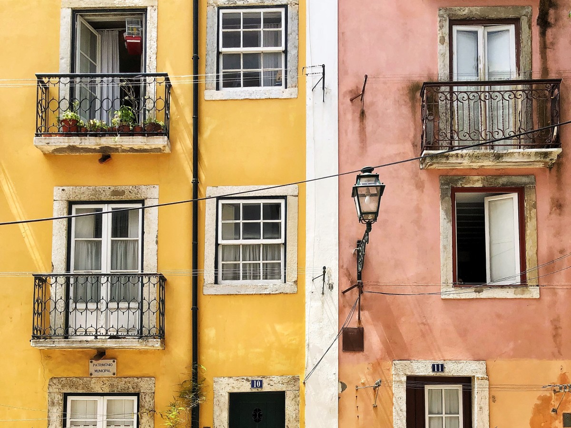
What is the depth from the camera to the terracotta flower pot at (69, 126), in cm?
869.5
